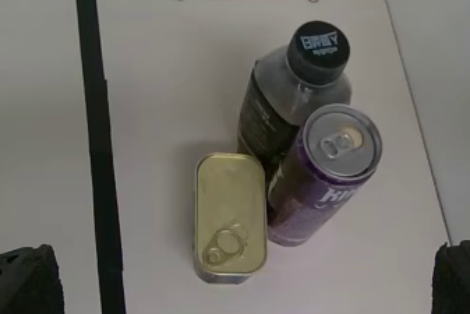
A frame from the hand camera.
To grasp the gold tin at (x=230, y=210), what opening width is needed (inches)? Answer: Probably around 2.2 inches.
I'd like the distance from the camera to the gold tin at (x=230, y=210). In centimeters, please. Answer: The gold tin at (x=230, y=210) sits about 43.3 centimeters away.
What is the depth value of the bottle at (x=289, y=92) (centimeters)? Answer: I'd say 38.1 centimeters.
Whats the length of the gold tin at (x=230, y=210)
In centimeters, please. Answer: close to 10.3 centimeters
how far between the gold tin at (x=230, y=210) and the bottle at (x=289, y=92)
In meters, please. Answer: 0.106 meters
